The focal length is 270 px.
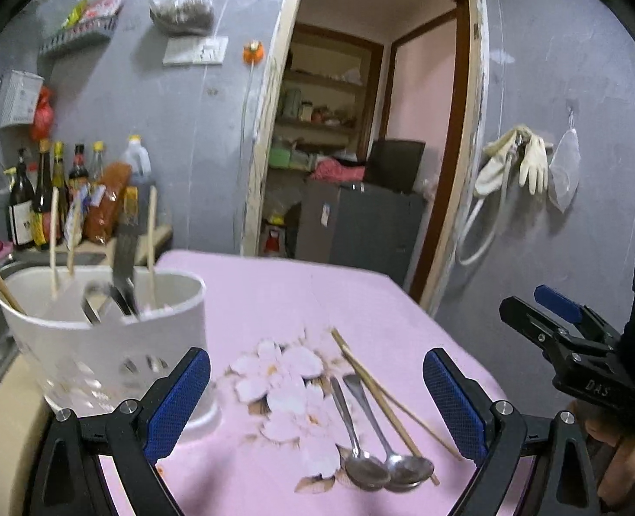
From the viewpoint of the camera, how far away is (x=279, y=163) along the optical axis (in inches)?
69.72

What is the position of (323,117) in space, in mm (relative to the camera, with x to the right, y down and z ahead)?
(52, -1091, 1852)

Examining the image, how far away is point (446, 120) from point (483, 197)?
618 mm

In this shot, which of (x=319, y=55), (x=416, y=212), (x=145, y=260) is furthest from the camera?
(x=319, y=55)

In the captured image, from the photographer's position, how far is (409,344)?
341 millimetres

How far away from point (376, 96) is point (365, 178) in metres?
0.772

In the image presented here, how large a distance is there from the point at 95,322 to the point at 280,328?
24.5 centimetres

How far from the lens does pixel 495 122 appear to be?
75.8 centimetres

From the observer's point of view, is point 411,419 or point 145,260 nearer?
point 411,419

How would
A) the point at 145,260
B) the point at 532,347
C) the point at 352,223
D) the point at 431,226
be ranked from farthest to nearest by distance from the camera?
the point at 352,223, the point at 431,226, the point at 532,347, the point at 145,260

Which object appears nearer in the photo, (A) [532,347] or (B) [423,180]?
(A) [532,347]

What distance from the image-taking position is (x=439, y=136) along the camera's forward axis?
1156 millimetres

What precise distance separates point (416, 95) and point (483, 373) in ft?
5.301

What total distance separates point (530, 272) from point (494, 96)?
0.676 metres

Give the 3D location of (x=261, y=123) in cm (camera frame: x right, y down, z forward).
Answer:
(-14.9, -36.4, 63.9)

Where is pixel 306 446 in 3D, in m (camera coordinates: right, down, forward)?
(-0.008, 0.154, 0.177)

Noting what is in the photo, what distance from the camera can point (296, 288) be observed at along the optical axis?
0.434m

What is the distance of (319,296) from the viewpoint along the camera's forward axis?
424mm

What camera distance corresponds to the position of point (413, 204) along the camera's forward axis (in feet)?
4.167

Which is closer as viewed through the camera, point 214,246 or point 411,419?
point 411,419

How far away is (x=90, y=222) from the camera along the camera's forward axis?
45.5 centimetres

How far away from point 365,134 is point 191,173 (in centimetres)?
158.0

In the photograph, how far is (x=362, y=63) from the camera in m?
1.737
